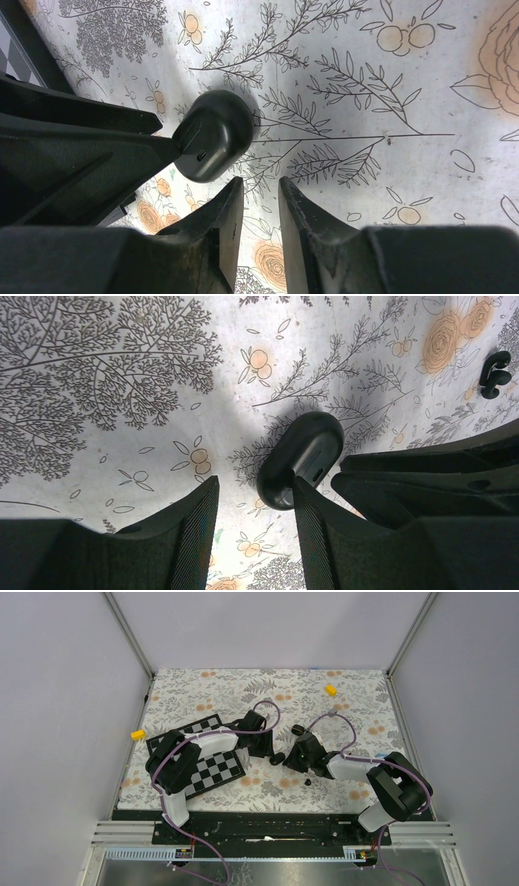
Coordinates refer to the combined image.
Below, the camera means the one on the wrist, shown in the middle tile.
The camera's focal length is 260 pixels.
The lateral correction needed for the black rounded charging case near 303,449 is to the right.
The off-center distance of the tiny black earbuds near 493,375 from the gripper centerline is 211 mm to the right.
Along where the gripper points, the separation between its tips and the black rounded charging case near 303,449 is 14 mm.
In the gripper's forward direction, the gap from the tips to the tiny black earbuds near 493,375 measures 117 mm.
